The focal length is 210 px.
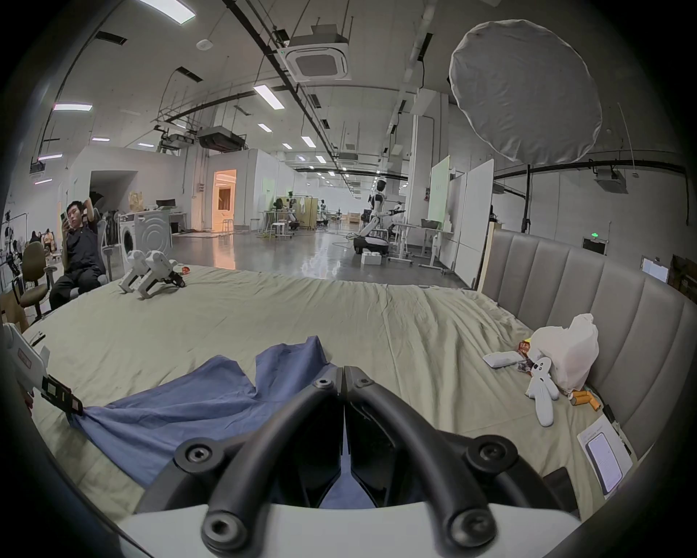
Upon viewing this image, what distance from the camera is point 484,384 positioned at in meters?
0.364

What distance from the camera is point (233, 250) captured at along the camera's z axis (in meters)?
3.940

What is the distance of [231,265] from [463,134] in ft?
24.531

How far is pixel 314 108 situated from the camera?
5388mm

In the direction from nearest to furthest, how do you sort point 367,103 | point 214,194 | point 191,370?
point 191,370 < point 367,103 < point 214,194

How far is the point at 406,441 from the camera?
2.03 inches

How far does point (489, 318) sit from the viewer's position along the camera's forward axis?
0.647 metres

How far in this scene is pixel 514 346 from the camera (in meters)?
0.492

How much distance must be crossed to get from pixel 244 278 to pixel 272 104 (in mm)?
4911

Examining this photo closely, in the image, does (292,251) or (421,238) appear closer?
(292,251)

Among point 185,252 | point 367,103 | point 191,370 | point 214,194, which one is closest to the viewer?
point 191,370

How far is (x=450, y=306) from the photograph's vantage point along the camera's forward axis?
0.767 metres

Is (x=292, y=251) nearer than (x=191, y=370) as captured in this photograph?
No

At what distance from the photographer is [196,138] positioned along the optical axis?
4.710 metres

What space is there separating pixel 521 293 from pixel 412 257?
12.476 feet

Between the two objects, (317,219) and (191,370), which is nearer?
(191,370)

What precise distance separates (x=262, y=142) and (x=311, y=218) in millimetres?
3522

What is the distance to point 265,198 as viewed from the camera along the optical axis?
6539mm

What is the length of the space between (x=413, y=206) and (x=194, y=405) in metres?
5.825

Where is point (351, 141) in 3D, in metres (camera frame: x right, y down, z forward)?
(0.107, -5.211, 6.669)

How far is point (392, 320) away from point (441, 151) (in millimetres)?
6158

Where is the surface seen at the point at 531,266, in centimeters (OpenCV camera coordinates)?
(71.3, -5.1, 59.9)

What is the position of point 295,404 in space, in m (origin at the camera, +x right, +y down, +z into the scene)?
(-0.020, 0.048, 0.068)
